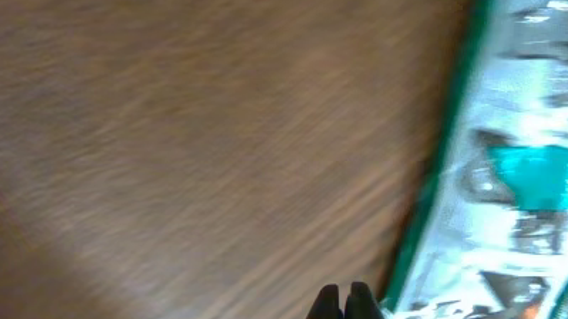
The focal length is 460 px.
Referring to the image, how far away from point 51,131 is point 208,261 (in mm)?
63

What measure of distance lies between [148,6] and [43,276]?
92 mm

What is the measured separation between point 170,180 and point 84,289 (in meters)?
0.047

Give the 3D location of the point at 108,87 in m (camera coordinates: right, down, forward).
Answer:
(-0.051, -0.021, 0.143)

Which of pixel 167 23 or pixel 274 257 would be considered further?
pixel 274 257

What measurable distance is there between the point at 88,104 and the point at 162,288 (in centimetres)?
6.6

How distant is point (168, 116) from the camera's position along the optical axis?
147 millimetres

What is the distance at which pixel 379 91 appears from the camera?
0.151 metres

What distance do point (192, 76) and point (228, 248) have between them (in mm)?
59

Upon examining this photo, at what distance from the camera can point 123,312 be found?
0.167 metres

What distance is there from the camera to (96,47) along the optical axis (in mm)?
139

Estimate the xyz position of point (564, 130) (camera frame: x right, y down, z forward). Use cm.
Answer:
(9.2, -1.0, 14.0)

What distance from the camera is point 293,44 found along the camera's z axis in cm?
14.4

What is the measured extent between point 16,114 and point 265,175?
0.074 metres

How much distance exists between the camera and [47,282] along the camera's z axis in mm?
160

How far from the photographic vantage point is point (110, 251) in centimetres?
15.9

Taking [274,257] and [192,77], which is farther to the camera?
[274,257]

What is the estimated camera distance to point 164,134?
149 mm

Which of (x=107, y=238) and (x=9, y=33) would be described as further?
(x=107, y=238)

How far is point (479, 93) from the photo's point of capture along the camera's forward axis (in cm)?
14.6

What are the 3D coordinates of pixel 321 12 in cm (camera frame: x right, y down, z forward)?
(1.2, -4.6, 14.1)
